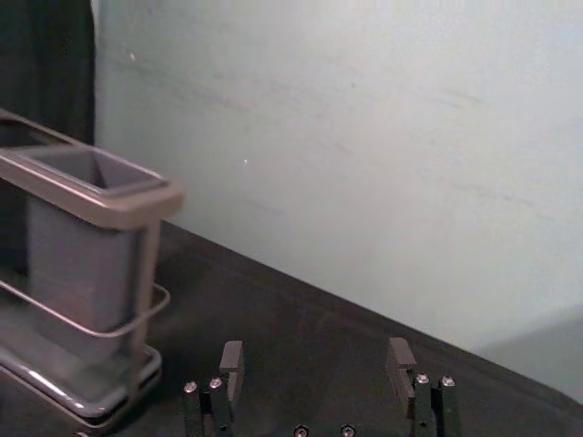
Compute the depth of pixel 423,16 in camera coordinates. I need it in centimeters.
59.9
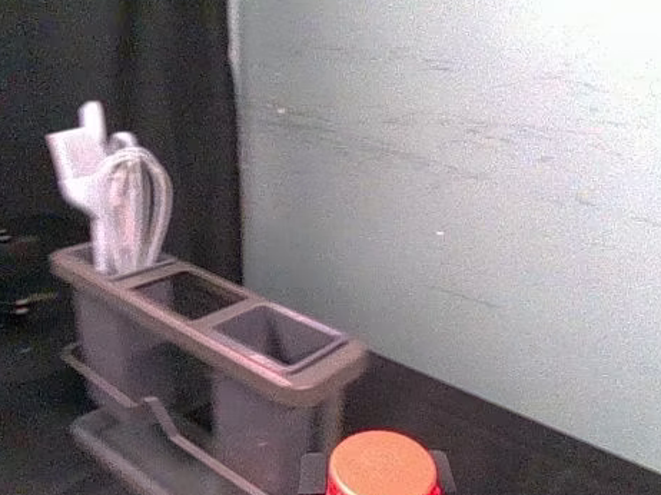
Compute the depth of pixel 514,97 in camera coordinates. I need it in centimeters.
74.4
